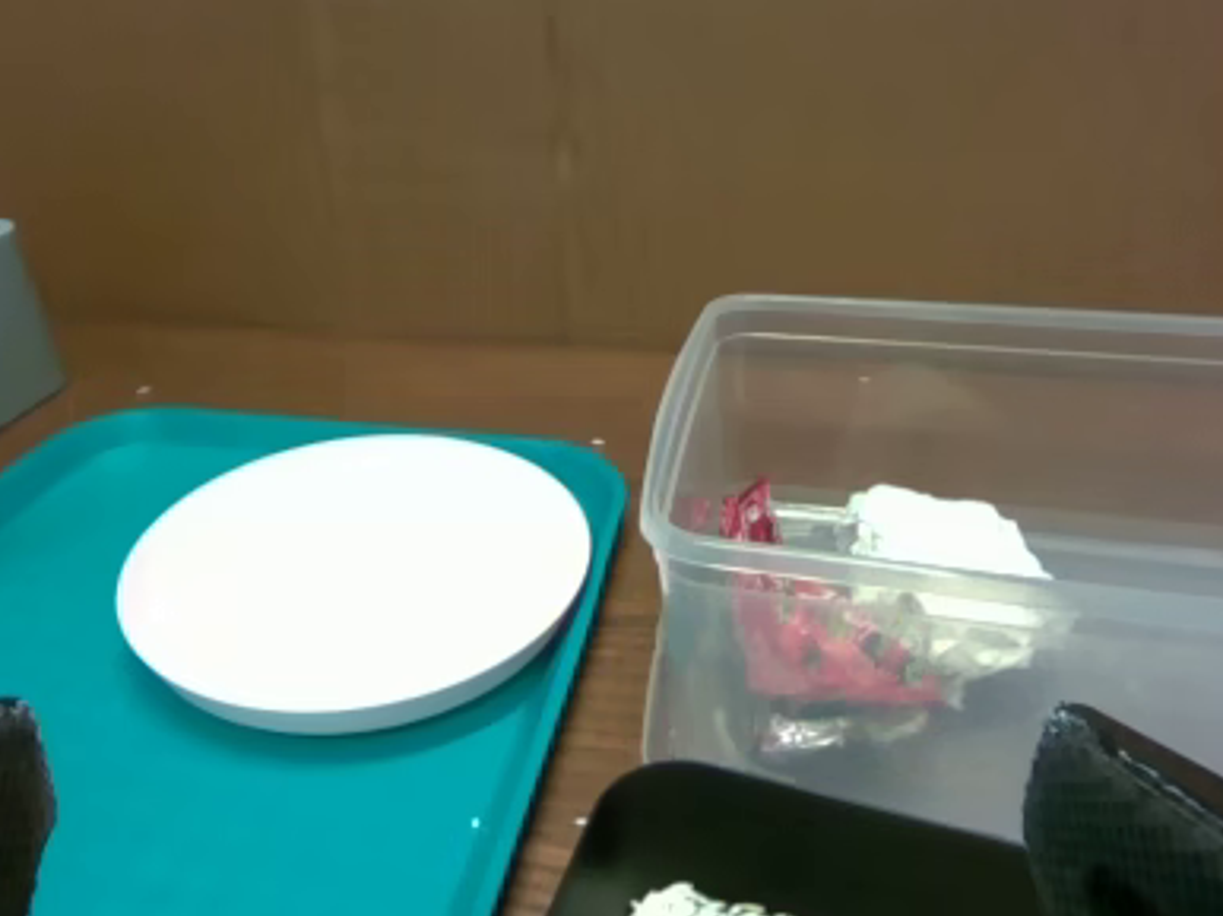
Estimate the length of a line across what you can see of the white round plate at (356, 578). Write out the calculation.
Real span ≈ 17.9 cm
Edge pixels: (125, 630), (588, 538)
Apparent span = sqrt((588 - 125)^2 + (630 - 538)^2) = 472 px
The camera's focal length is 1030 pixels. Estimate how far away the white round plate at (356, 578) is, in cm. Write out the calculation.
Depth = focal length * real span / apparent span = 1030 * 17.9 / 472 = 39.1 cm
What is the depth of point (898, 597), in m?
0.257
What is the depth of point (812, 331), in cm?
41.0
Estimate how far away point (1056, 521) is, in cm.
42.3
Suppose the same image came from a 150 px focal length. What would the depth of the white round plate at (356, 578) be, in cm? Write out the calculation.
Depth = focal length * real span / apparent span = 150 * 17.9 / 472 = 5.7 cm
